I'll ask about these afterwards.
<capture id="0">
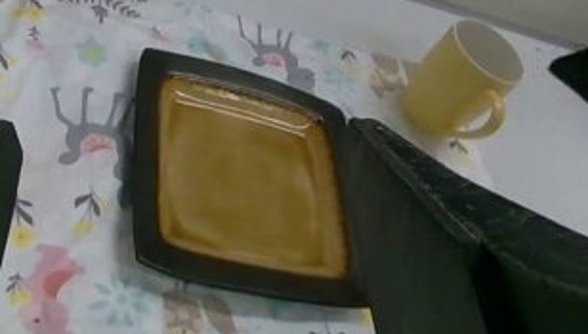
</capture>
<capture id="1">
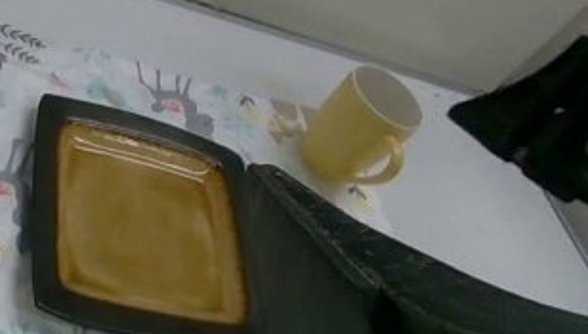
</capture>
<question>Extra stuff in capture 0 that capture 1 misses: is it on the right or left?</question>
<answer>left</answer>
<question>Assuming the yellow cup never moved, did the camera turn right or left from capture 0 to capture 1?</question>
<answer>right</answer>
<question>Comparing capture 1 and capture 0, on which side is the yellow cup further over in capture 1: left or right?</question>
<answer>left</answer>
